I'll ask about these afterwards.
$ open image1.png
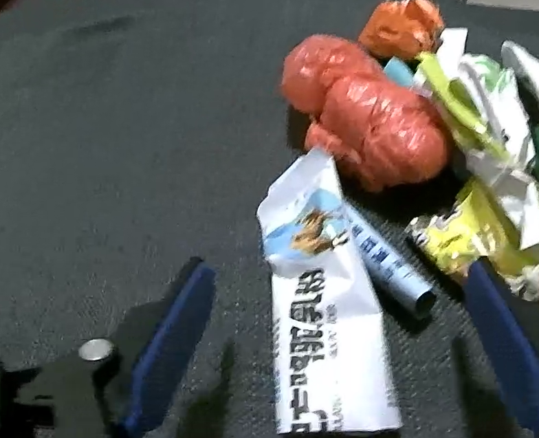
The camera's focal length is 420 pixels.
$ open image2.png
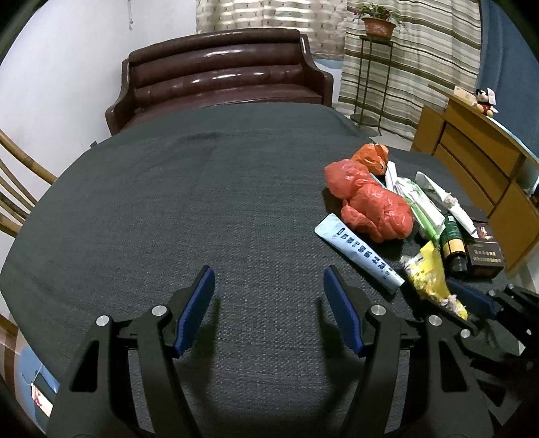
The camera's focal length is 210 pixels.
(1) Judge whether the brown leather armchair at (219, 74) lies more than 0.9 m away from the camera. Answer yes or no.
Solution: Yes
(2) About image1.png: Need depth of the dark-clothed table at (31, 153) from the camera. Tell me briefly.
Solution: 0.225 m, roughly.
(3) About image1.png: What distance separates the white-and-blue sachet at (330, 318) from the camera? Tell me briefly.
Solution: Estimated at 0.127 m.
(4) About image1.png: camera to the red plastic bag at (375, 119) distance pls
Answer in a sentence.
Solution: Its depth is about 0.148 m.
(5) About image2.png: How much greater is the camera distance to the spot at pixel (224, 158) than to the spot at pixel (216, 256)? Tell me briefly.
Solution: 0.099 m farther.
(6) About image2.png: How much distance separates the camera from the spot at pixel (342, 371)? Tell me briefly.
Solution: Close to 0.096 m.
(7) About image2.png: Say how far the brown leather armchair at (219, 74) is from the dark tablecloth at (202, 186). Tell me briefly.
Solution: Around 1.916 m, point to point.
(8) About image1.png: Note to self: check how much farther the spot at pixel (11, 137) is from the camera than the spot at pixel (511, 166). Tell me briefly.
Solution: 0.111 m more distance.
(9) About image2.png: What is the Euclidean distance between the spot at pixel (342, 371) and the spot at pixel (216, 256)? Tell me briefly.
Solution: Somewhere around 0.123 m.
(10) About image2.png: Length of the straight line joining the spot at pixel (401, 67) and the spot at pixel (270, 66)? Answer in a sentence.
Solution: My estimate is 1.296 m.
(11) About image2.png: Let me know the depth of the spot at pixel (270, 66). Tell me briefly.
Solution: 1.653 m from the camera.
